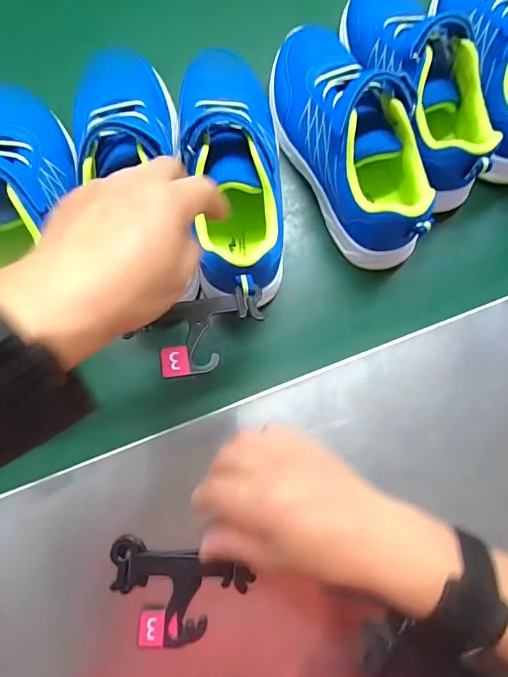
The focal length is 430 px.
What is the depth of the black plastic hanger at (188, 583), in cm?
31.5
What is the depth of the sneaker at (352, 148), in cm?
37.6
